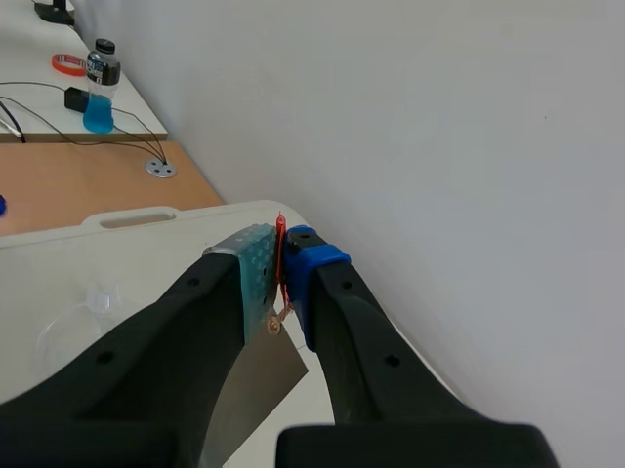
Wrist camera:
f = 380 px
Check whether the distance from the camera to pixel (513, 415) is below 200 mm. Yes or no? No
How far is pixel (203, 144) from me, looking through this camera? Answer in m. About 1.009 m
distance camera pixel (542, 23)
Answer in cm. About 45.6 cm
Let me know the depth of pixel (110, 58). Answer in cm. About 86.8 cm
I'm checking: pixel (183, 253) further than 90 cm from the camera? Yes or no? No
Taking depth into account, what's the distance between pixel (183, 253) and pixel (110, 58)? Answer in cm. About 61.9 cm
